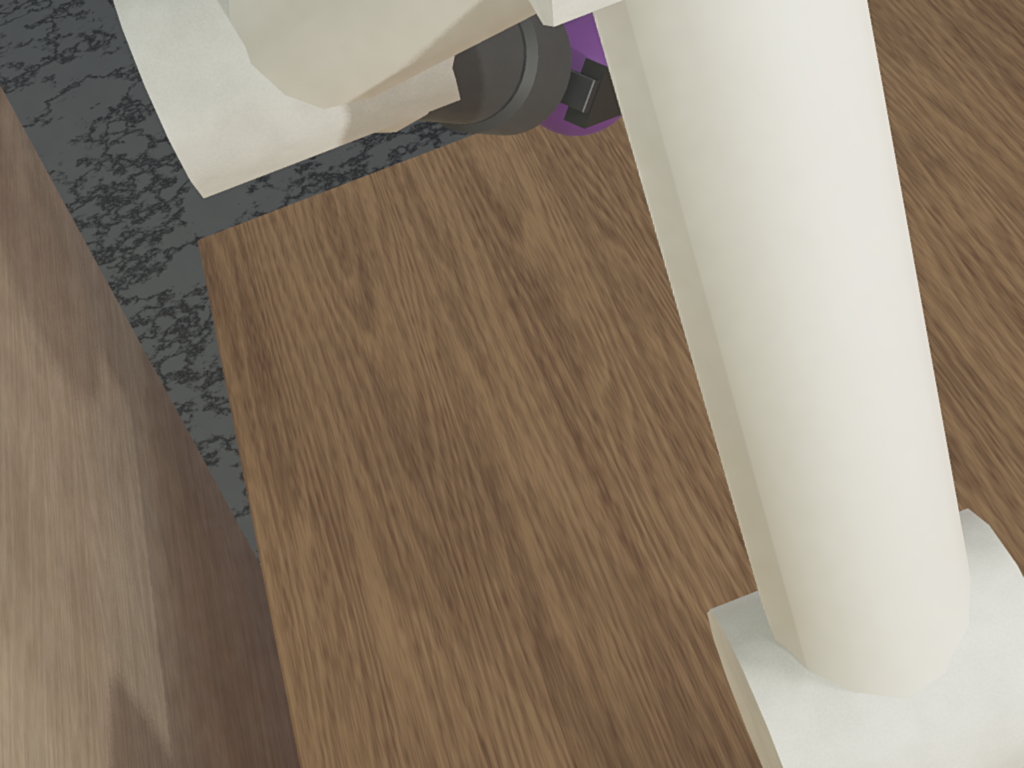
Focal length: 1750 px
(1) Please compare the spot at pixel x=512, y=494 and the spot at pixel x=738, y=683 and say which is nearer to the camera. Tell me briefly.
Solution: The spot at pixel x=738, y=683 is nearer.
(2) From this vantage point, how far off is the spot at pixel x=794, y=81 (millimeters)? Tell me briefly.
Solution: The camera is 488 mm from the spot at pixel x=794, y=81.
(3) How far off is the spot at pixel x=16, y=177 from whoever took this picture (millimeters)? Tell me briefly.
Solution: That's 1230 mm.
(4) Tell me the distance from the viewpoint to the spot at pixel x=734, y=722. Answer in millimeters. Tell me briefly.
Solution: It's roughly 911 mm from the lens.
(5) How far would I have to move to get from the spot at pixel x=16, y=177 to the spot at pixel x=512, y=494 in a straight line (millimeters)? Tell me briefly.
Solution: I get 435 mm.
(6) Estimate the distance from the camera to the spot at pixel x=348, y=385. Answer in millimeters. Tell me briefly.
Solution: About 1208 mm.
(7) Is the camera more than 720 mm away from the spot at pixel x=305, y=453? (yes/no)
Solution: yes
